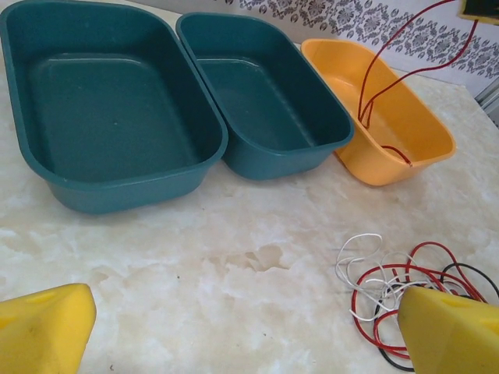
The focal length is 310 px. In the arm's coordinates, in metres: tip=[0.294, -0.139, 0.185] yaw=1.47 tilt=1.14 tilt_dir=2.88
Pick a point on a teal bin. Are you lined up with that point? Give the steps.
Teal bin: pixel (286, 122)
Where the gripper would land if lowered straight down: (166, 371)
Gap right in the picture ~ 0.112 m
Gap up in the picture ~ 0.304 m
Picture right, in the arm's axes = (cos(yaw), sin(yaw)) = (cos(1.47), sin(1.47)) = (0.101, 0.995)
Picture up, in the arm's axes = (-sin(yaw), cos(yaw)) = (-0.995, 0.101)
Move = gap right * picture right + gap up * picture up = 0.112 * (0.101, 0.995) + 0.304 * (-0.995, 0.101) = (-0.291, 0.142) m
Goal = tip + move = (0.294, -0.139) + (-0.291, 0.142) = (0.003, 0.003) m
Length of the move = sqrt((-0.291)**2 + 0.142**2) = 0.324 m
Lined up (within 0.02 m)? 0.324 >= 0.02, so no
